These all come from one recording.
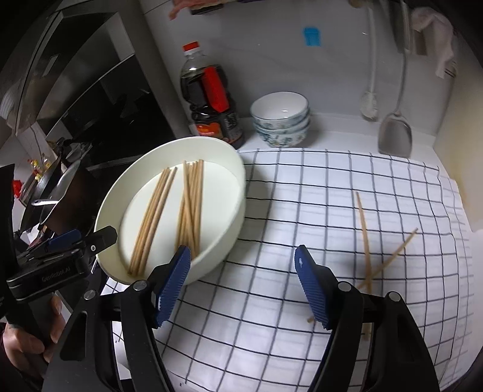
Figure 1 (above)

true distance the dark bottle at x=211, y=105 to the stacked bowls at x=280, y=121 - 14 cm
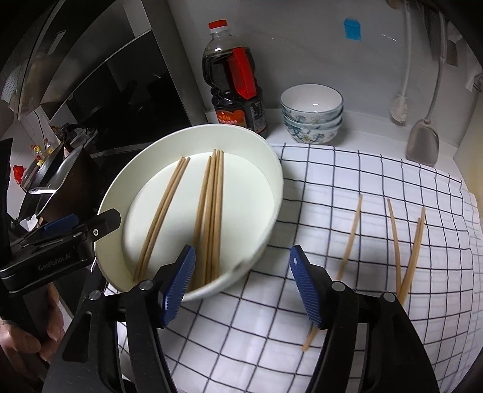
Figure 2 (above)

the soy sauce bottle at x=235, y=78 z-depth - 26 cm
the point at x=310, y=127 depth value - 28 cm
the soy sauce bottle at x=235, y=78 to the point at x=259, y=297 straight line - 33 cm
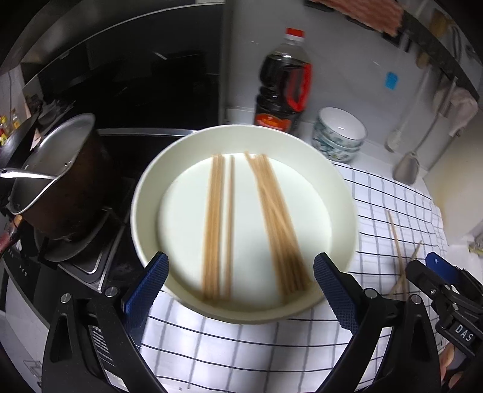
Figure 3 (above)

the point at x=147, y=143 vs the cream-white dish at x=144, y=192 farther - the point at x=147, y=143
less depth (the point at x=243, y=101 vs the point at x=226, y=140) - the point at x=226, y=140
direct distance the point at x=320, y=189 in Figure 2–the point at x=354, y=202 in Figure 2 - 6 cm
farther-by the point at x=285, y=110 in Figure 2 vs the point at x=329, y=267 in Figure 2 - 7 cm
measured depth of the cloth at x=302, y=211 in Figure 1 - 29 cm
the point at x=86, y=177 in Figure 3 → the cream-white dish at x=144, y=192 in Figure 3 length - 8 cm
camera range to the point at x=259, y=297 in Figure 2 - 21 cm
